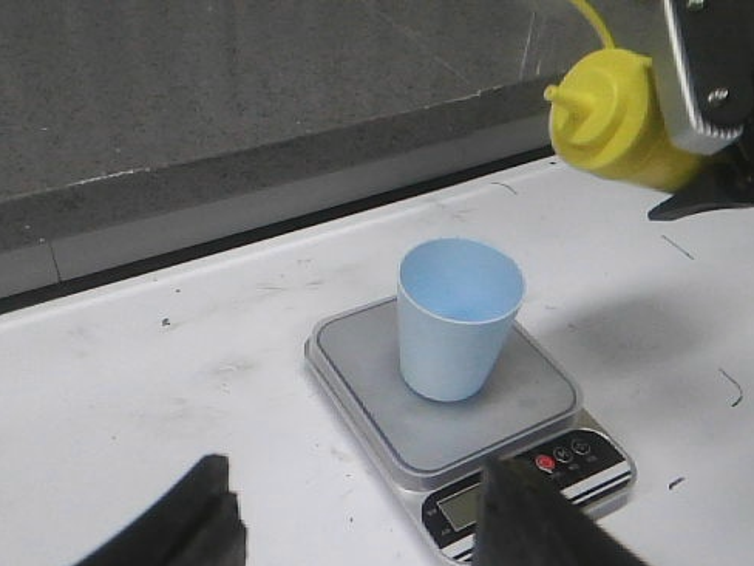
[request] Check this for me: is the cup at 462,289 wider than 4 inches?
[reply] No.
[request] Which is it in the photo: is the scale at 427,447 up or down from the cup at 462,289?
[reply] down
